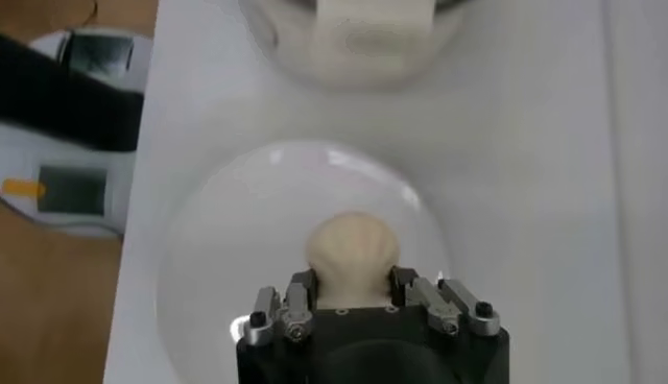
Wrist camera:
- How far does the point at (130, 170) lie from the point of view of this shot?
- about 884 mm
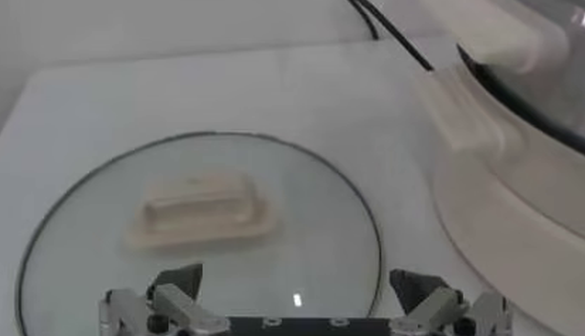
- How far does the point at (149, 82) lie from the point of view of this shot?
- about 540 mm
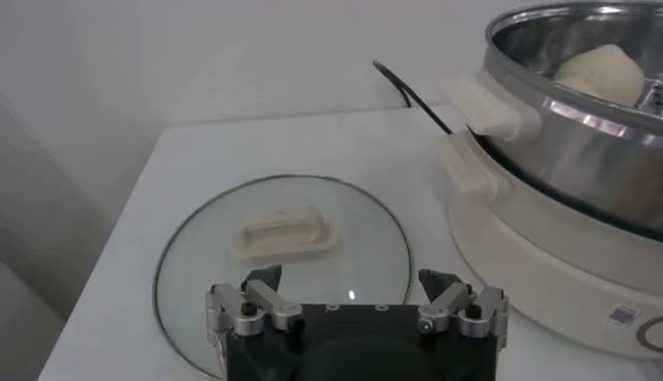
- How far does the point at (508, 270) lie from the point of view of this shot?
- about 306 mm
